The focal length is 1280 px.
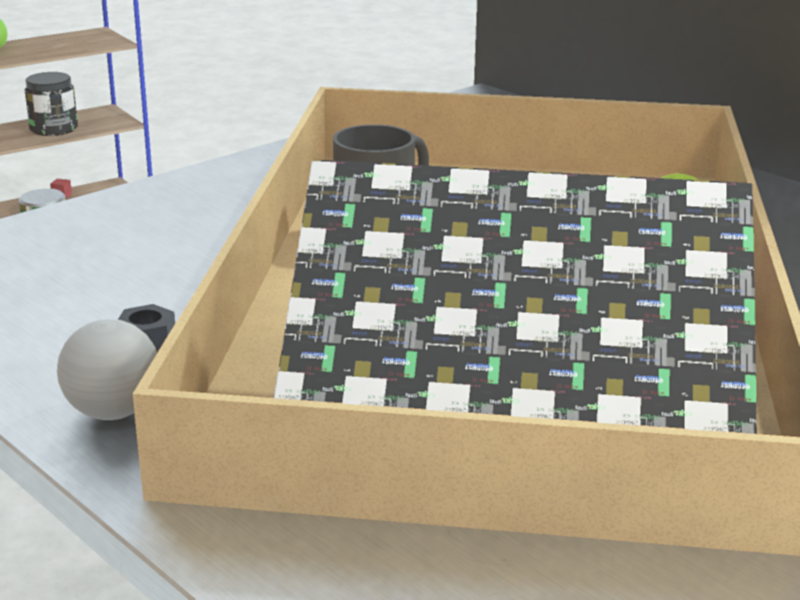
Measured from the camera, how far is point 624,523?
0.738m

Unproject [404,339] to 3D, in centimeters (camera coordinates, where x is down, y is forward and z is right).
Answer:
(2.4, 79.2, 0.3)

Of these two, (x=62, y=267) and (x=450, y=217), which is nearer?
(x=450, y=217)

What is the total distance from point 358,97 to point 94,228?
11.68 inches

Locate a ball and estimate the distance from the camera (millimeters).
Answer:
(104, 367), 816 millimeters

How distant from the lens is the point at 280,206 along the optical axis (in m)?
1.088

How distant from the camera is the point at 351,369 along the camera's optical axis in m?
0.785

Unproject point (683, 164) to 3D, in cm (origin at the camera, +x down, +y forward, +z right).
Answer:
(-13.3, 125.5, 27.8)

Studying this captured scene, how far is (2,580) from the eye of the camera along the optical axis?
67.41 inches

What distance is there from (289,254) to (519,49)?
0.519 m

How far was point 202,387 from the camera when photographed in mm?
871

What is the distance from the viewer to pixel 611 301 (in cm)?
79.4

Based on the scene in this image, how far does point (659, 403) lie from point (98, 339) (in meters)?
0.355

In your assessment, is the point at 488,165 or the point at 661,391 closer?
the point at 661,391

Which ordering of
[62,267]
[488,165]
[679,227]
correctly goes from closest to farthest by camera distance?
[679,227] → [62,267] → [488,165]

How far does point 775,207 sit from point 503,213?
470 mm

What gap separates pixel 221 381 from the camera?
896 millimetres

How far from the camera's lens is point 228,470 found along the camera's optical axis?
75.7 cm
